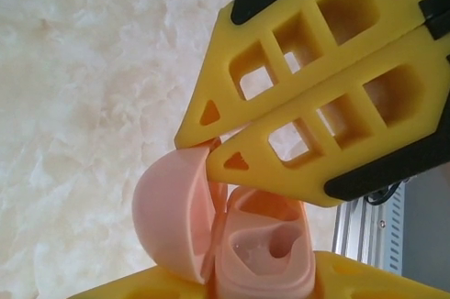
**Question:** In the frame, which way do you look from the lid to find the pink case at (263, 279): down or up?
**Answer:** down

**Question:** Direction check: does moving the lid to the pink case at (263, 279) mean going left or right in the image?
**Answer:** right

